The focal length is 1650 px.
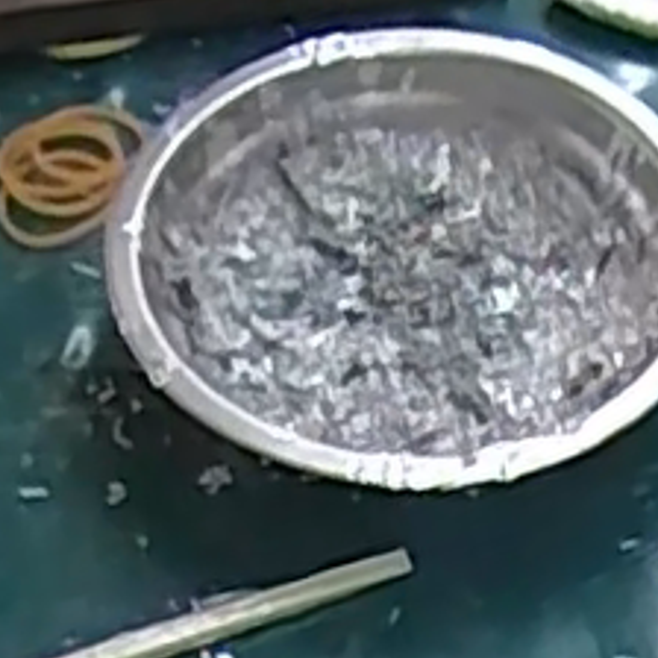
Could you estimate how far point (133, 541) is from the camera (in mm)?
354

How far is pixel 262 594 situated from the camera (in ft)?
1.10

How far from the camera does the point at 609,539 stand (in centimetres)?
34.4

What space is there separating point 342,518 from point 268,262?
0.07 m

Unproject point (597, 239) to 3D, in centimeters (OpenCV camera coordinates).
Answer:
(6.2, -2.1, 37.9)

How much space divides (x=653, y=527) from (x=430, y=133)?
0.11 meters

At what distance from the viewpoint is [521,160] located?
15.46 inches

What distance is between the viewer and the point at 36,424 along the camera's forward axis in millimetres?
370

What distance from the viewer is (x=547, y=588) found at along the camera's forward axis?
0.34 meters

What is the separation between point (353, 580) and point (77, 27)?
0.18 m

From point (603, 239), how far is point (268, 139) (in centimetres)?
8.2

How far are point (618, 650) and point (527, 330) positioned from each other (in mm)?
79

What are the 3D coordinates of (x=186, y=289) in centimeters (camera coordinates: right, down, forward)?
(-3.1, -0.9, 36.9)

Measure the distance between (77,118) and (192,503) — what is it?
0.12 m

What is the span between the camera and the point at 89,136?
1.395 ft

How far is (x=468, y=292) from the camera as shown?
0.38 metres

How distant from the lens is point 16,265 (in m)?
0.40

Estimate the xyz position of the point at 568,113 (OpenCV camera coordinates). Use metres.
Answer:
(0.056, -0.051, 0.382)
